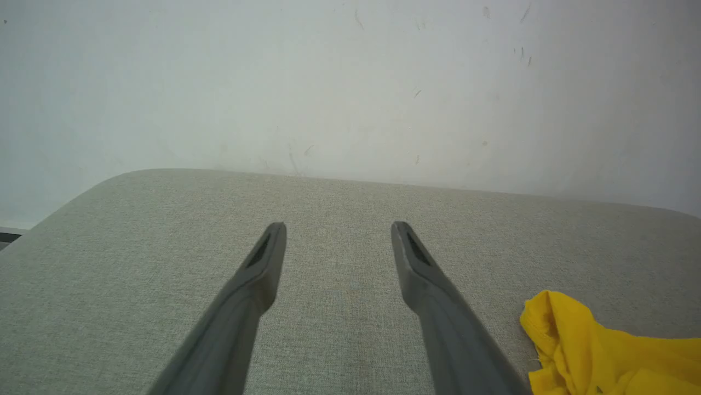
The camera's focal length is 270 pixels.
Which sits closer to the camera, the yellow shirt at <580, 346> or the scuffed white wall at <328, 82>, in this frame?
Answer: The yellow shirt
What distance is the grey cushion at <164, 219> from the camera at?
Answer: Approx. 322 mm
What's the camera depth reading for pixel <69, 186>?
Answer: Approx. 635 mm
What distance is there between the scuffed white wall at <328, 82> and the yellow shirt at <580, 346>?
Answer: Approx. 478 mm
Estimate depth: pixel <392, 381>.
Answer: Approx. 185 mm
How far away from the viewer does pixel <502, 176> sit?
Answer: Approx. 578 mm
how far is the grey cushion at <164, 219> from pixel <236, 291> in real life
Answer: Approx. 316 mm
